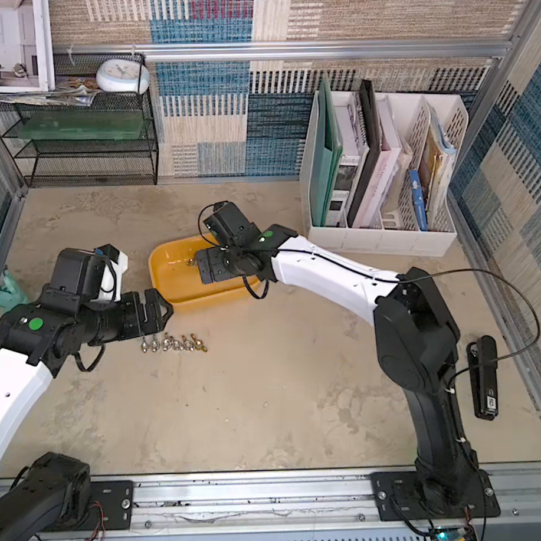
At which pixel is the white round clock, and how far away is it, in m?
(112, 74), 0.918 m
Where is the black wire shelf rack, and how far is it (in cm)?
(49, 134), 95.1 cm
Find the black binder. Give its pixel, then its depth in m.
(366, 88), 0.972 m
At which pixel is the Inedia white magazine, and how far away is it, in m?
(0, 37), 0.800 m
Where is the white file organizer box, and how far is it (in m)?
(387, 168), 0.958 m
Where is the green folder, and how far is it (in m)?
(327, 159), 0.856 m
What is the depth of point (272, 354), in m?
0.915
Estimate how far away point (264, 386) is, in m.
0.877
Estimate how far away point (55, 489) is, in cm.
61.1
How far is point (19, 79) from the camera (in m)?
0.819
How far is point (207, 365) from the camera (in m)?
0.917
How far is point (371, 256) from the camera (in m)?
1.078
